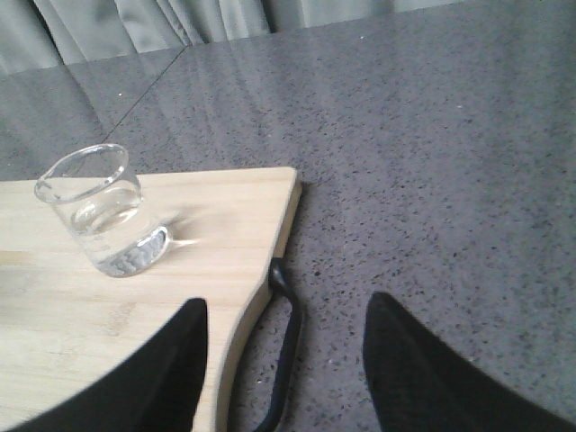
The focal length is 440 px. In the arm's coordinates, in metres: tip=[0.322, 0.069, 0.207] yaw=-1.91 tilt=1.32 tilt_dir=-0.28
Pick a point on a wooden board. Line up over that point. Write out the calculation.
Wooden board: pixel (73, 321)
Going straight down, the gripper lands: below the image
Offset right in the image ≈ -0.129 m
Offset up in the image ≈ 0.077 m
Image right, in the arm's axes = (cos(yaw), sin(yaw)) = (cos(-1.91), sin(-1.91)) = (-0.333, -0.943)
Image up, in the arm's axes = (-sin(yaw), cos(yaw)) = (0.943, -0.333)
Move = offset right · image right + offset up · image up = -0.129 · (-0.333, -0.943) + 0.077 · (0.943, -0.333) = (0.116, 0.096) m
New position = tip + move = (0.322, 0.069) + (0.116, 0.096) = (0.438, 0.165) m
Length of the move = √(0.116² + 0.096²) = 0.151 m
Lined up to begin with (within 0.02 m)? 0.151 ≥ 0.02, so no
